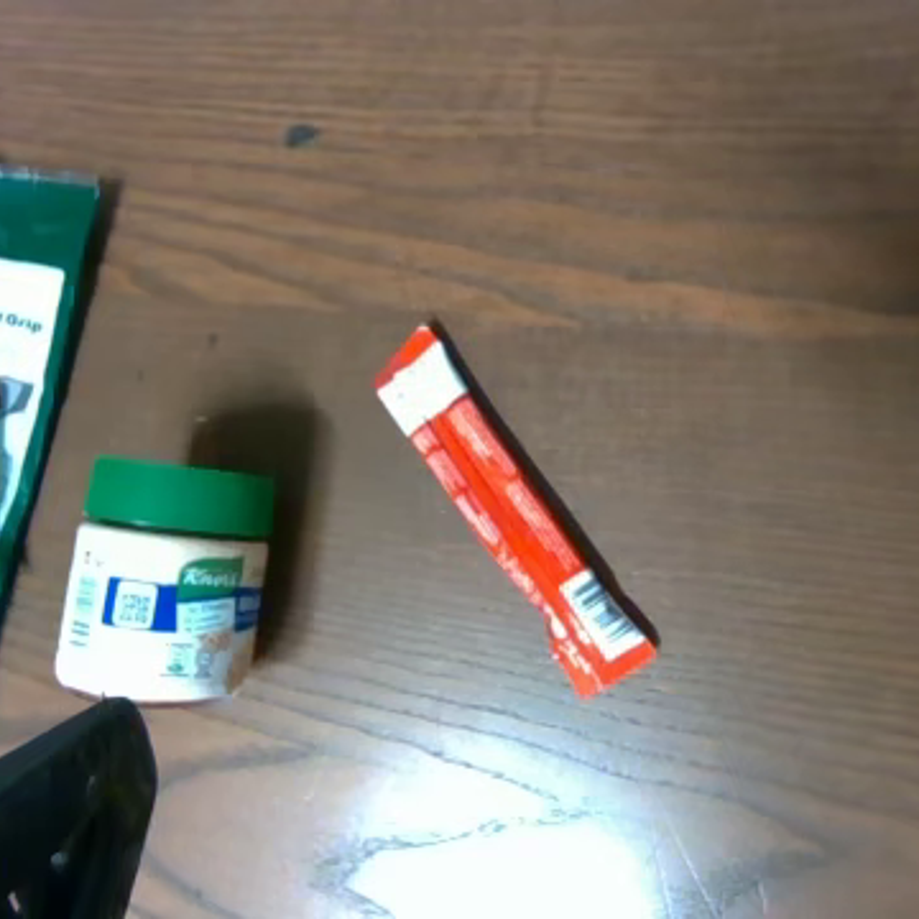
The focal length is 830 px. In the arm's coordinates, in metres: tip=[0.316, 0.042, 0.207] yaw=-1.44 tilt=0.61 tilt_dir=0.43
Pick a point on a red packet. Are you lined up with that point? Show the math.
Red packet: pixel (601, 647)
Going straight down, the gripper lands at: (672, 640)
Error right in the picture ≈ -0.025 m
Error up in the picture ≈ -0.003 m
Picture right, in the arm's axes = (cos(yaw), sin(yaw)) = (cos(-1.44), sin(-1.44)) = (0.130, -0.991)
Picture up, in the arm's axes = (-sin(yaw), cos(yaw)) = (0.991, 0.130)
Move = error right · picture right + error up · picture up = -0.025 · (0.130, -0.991) + (-0.003) · (0.991, 0.130) = (-0.006, 0.024) m
Target = tip + move = (0.316, 0.042) + (-0.006, 0.024) = (0.310, 0.066) m
Distance to move = √((-0.006)² + 0.024²) = 0.025 m
Lined up (within 0.02 m)? 0.025 ≥ 0.02, so no
